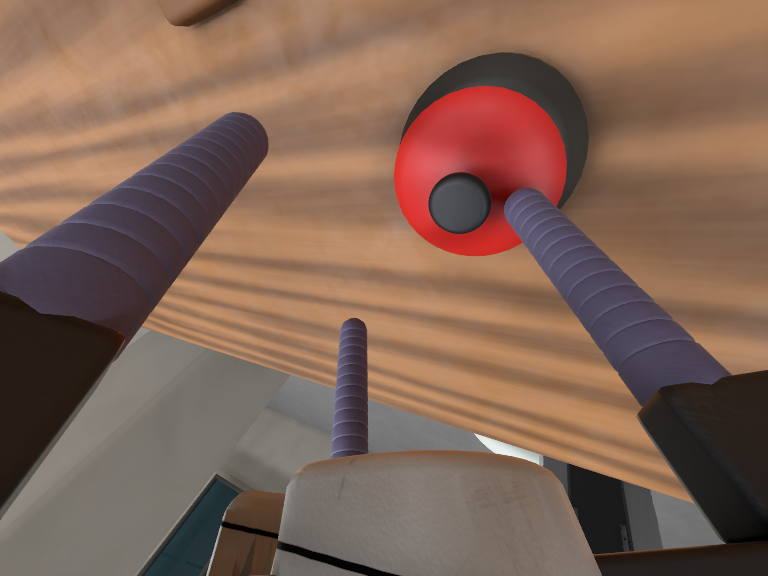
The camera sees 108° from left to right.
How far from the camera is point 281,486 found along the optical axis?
3207mm

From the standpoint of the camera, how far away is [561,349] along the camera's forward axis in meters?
0.236

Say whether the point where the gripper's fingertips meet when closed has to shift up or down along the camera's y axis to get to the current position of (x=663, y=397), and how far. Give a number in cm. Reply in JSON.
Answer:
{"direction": "down", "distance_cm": 4.8}

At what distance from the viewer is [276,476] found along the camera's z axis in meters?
3.306

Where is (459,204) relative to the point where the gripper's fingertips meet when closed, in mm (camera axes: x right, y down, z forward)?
(36, -11, -16)

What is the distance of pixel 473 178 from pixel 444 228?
26 millimetres

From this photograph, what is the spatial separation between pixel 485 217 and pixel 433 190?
26 mm

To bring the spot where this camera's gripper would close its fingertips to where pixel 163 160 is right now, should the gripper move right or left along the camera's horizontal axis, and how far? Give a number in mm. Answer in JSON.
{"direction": "left", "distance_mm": 45}

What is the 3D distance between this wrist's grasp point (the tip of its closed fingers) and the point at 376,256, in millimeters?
120

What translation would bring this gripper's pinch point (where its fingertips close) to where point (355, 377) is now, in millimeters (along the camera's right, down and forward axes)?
(-12, 72, 6)

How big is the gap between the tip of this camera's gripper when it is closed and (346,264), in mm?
148

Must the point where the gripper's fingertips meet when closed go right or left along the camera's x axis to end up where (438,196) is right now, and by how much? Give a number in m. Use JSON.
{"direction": "right", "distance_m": 0.027}

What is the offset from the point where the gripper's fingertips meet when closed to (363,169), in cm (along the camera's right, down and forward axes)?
(-1.3, -6.4, 7.2)

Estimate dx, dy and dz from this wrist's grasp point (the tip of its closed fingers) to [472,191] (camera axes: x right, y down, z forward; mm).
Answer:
(40, -15, -21)

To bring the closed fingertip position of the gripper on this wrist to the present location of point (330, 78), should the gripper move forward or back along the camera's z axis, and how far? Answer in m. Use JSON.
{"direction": "forward", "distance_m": 0.043}

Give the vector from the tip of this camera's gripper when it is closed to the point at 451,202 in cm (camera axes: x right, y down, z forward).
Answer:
(3.3, -1.2, -1.5)

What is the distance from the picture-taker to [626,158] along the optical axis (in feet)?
0.477

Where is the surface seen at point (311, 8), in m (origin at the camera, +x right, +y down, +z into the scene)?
(-0.042, -0.162, 0.162)

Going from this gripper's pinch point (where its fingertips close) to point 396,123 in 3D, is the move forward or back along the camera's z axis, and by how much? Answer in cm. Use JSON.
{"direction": "forward", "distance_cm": 4.3}
